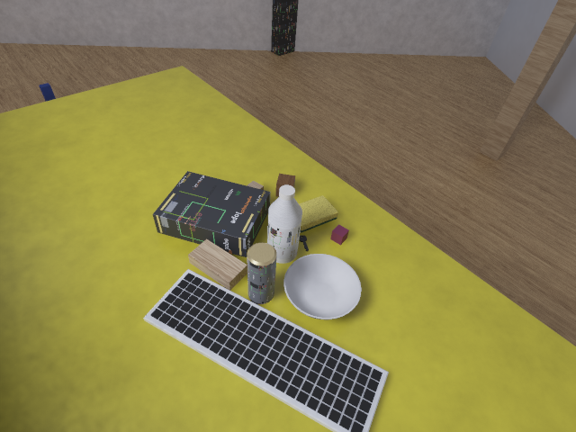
Q1. The point at [81, 363] to the bowl near [322, 286], how far?
A1. About 45.9 cm.

Q2. Work out how far the can near [261, 273] is from the point at [359, 376].
A2. About 24.3 cm.

Q3. Distance from camera: which is greater, the bowl near [322, 286] or the sponge near [317, 212]?
A3. The sponge.

Q4. I'm checking: the bottle near [284, 225] further than 100 cm from the camera? Write 1 for yes and 0 for no.
A4. 0

Q5. The sponge near [317, 212] to the bottle near [284, 225], how far?
A5. About 18.8 cm.

Q6. At what distance from the camera does the can near [261, 273] appear?
A6. About 66.1 cm.

Q7. What's the depth to the point at [550, 220]?
A7. About 199.2 cm.

